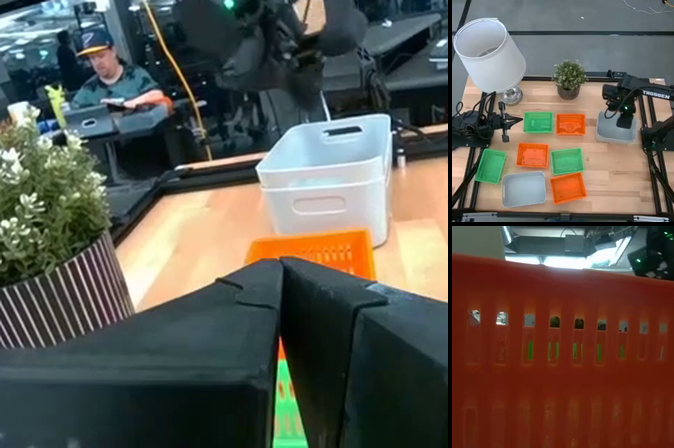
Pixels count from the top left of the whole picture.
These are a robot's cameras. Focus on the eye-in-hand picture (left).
The plant at <12, 231>, left of the hand or right of it?
left

Along the gripper's axis, how far is the plant at <12, 231> ahead of the jaws, in centimetres? Number only.
19.9

